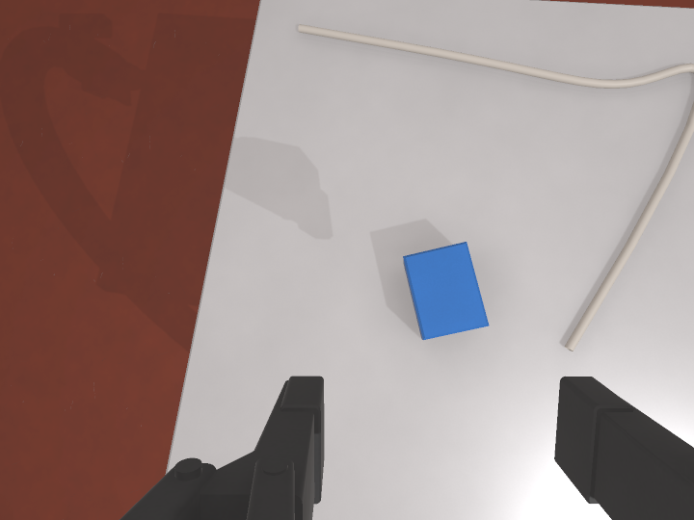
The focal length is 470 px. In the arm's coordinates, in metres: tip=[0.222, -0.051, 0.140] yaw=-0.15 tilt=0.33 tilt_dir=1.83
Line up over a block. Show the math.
Block: at (444, 291)
Where the gripper would land: (423, 373)
Error right in the image ~ 0.011 m
Error up in the image ~ 0.045 m
Image right, in the arm's axes = (cos(yaw), sin(yaw)) = (cos(-0.15), sin(-0.15)) = (0.989, -0.149)
Image up, in the arm's axes = (-sin(yaw), cos(yaw)) = (0.149, 0.989)
Move = error right * image right + error up * image up = 0.011 * (0.989, -0.149) + 0.045 * (0.149, 0.989) = (0.018, 0.043) m
Target = tip + move = (0.222, -0.051) + (0.018, 0.043) = (0.240, -0.008) m
Distance to move = sqrt(0.018**2 + 0.043**2) = 0.047 m
Lined up before the move (within 0.02 m)? 0.047 >= 0.02, so no
